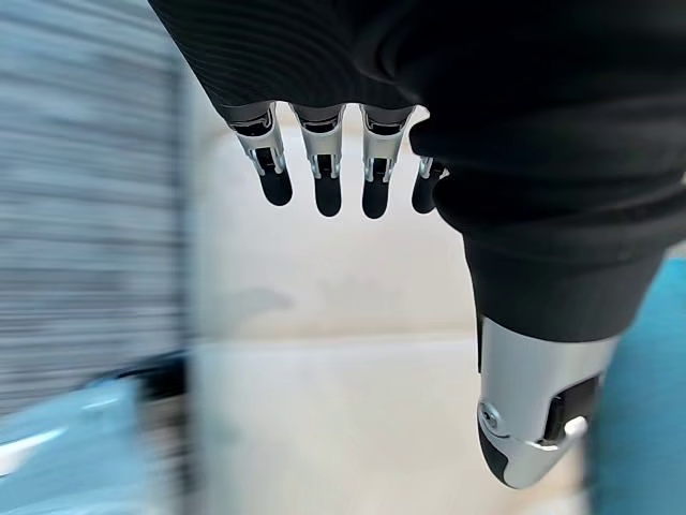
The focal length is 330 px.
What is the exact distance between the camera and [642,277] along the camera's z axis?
0.06 m

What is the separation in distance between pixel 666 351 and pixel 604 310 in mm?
406

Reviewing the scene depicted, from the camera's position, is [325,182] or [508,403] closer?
[508,403]

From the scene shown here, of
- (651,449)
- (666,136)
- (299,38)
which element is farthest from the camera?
(651,449)

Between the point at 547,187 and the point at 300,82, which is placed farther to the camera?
the point at 300,82

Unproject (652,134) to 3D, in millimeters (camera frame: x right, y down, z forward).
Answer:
(40, -19, 45)

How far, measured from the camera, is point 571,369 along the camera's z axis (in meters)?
0.07

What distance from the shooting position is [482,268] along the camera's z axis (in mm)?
66

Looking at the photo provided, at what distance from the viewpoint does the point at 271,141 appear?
14.0cm

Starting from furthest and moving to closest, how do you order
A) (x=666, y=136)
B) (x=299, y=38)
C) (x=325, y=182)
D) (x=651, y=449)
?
(x=651, y=449), (x=325, y=182), (x=299, y=38), (x=666, y=136)

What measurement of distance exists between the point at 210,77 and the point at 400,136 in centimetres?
8.3

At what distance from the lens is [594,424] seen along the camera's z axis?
38.2 centimetres

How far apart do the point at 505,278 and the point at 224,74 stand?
7.6 centimetres

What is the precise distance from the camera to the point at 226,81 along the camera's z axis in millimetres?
81

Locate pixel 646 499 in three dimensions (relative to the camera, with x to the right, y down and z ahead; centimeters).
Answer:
(30.8, 23.2, 34.3)

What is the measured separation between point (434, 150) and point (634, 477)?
470 millimetres

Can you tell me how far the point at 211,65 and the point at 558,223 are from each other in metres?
0.08

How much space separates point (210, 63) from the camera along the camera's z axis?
0.07 m

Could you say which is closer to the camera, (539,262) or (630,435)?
(539,262)

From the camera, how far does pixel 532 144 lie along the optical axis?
4.9 centimetres

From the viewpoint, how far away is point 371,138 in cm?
14.4

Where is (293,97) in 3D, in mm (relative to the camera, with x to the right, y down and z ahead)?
(-14, -45, 85)

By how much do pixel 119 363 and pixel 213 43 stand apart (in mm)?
582
